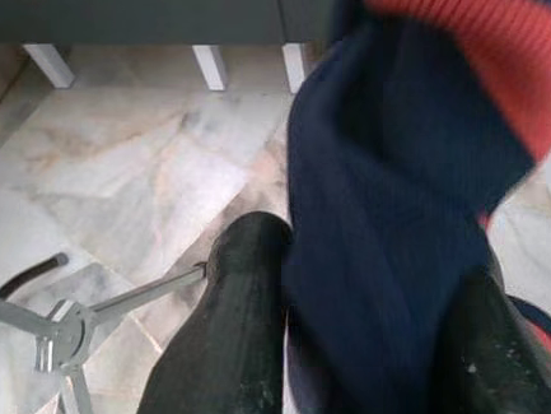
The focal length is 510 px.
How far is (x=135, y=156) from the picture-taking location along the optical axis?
1.042m

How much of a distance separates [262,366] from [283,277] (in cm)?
1.6

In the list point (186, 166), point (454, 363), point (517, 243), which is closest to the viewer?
point (454, 363)

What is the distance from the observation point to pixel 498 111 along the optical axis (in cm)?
6.7

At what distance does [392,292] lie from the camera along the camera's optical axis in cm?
6.1

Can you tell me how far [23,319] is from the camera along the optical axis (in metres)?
0.495

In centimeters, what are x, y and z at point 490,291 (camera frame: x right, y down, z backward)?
(2.8, 1.1, -6.5)

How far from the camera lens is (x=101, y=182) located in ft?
3.364

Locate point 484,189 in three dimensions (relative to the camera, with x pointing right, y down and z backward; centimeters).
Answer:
(2.9, -0.2, -7.0)

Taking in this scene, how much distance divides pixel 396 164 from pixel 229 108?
40.04 inches

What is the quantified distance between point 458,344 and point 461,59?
37 millimetres

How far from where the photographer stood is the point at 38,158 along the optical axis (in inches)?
42.96

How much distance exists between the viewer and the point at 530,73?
6.8 cm

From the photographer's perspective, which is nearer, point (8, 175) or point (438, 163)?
point (438, 163)

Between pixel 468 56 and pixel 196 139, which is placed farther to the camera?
pixel 196 139

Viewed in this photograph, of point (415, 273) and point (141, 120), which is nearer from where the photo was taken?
point (415, 273)

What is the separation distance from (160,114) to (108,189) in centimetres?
19.7

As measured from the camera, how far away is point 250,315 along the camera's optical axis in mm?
64

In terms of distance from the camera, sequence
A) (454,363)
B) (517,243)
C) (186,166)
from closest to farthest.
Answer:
(454,363) → (517,243) → (186,166)

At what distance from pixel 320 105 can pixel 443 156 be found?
0.063 ft

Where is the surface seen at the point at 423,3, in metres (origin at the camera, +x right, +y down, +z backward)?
(0.020, -0.028, -0.070)

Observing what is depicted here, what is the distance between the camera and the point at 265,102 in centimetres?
105.4

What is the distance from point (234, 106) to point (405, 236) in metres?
1.026
